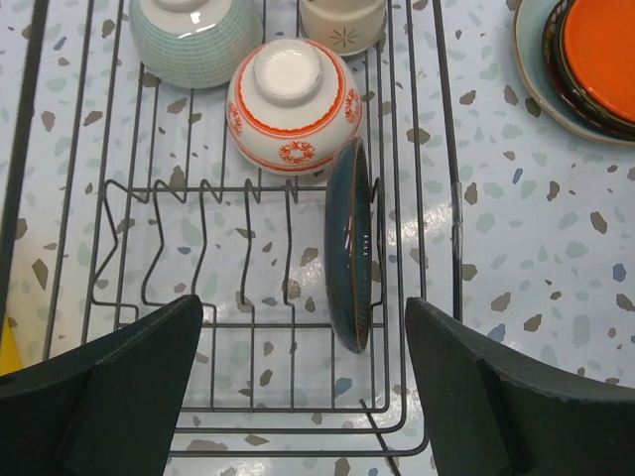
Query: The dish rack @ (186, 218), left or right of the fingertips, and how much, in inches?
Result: left by 4.3 in
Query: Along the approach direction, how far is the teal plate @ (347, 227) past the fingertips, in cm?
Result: 5.6 cm
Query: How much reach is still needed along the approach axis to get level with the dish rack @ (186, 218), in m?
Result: 0.156 m
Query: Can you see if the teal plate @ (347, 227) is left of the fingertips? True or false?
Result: false
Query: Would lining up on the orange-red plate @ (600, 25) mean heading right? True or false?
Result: true
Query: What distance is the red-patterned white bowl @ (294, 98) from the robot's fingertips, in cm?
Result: 16.8 cm
